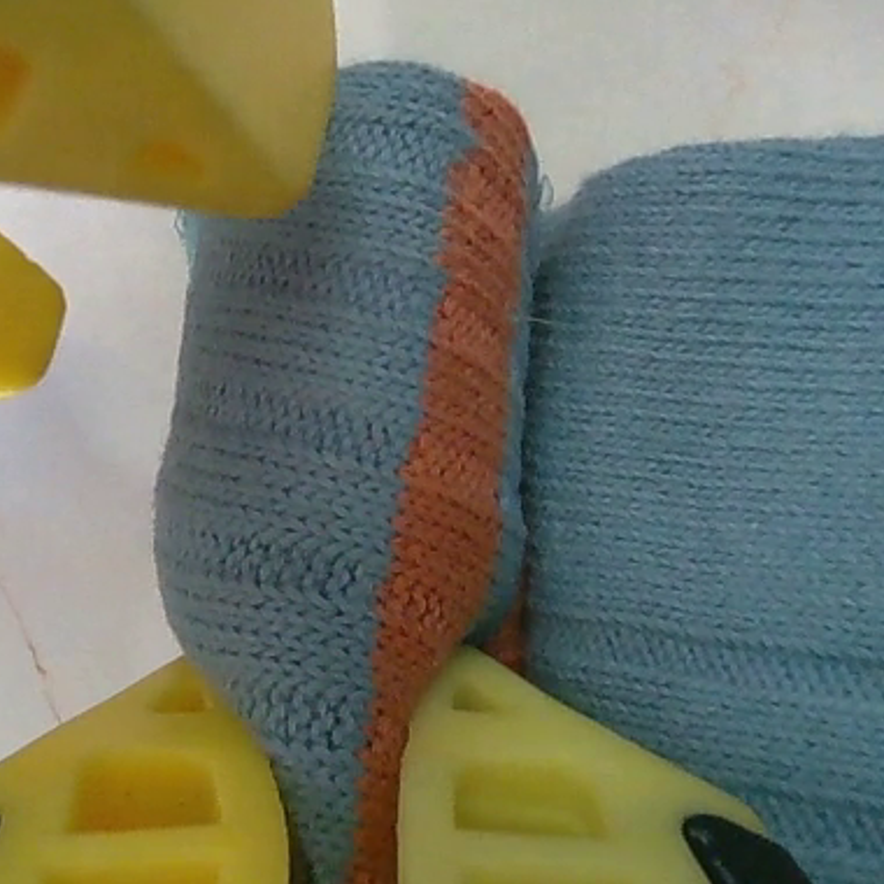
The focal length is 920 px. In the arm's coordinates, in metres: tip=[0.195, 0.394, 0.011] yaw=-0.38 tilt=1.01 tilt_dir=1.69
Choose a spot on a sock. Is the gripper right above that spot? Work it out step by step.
Sock: pixel (338, 512)
Spot straight below the gripper: (374, 714)
Gap right in the picture ~ 0.016 m, ignoring height (the point only appears left of the landing spot because of the viewpoint)
Gap up in the picture ~ 0.014 m
Picture right, in the arm's axes = (cos(yaw), sin(yaw)) = (cos(-0.38), sin(-0.38)) = (0.929, -0.371)
Picture up, in the arm's axes = (-sin(yaw), cos(yaw)) = (0.371, 0.929)
Move = gap right * picture right + gap up * picture up = 0.016 * (0.929, -0.371) + 0.014 * (0.371, 0.929) = (0.020, 0.007) m
New position = tip + move = (0.195, 0.394) + (0.020, 0.007) = (0.215, 0.401) m
Length of the move = sqrt(0.020**2 + 0.007**2) = 0.021 m
Lined up (within 0.02 m)? 0.021 >= 0.02, so no
